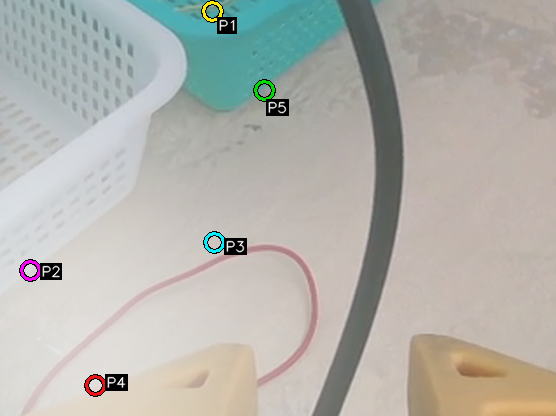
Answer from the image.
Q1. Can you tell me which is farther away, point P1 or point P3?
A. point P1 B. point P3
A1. A. point P1

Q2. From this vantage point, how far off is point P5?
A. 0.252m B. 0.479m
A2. B. 0.479m

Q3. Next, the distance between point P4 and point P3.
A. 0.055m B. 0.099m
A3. B. 0.099m

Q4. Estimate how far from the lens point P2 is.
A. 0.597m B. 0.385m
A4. B. 0.385m

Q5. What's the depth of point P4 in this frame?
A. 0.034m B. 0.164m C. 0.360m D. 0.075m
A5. C. 0.360m

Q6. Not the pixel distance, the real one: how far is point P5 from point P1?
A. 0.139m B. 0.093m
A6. B. 0.093m

